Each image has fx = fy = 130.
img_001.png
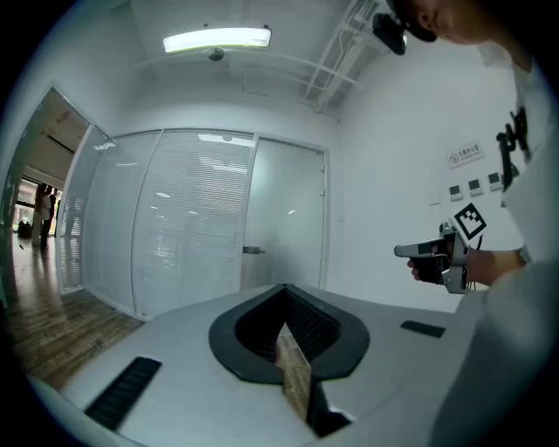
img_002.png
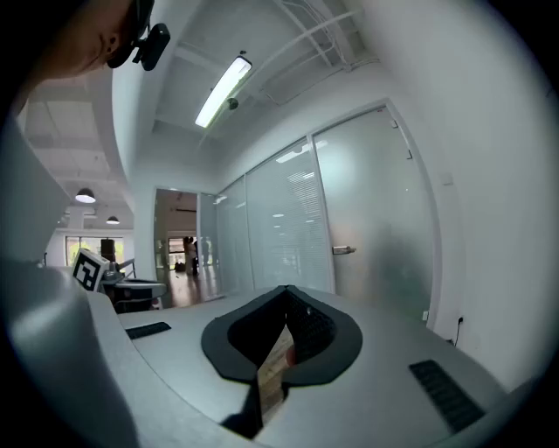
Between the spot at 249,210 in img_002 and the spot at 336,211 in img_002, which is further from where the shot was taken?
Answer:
the spot at 249,210 in img_002
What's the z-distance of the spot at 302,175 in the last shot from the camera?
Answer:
1.58 metres
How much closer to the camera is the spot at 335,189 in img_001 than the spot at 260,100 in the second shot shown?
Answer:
0.46 metres
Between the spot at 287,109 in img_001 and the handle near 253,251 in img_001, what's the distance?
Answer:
2.50 metres
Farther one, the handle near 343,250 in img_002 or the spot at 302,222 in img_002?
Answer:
the spot at 302,222 in img_002
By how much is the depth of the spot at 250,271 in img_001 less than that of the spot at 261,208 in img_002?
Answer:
0.57 metres
